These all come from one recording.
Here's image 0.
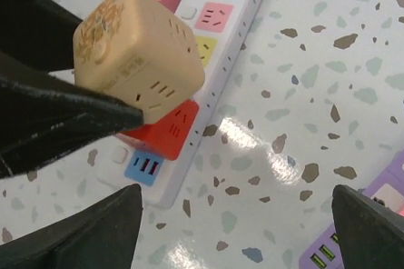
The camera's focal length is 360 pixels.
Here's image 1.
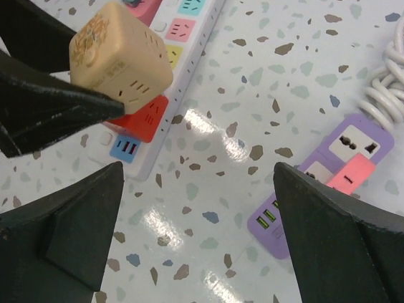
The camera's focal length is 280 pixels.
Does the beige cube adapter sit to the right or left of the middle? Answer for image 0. left
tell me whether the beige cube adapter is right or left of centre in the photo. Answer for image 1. left
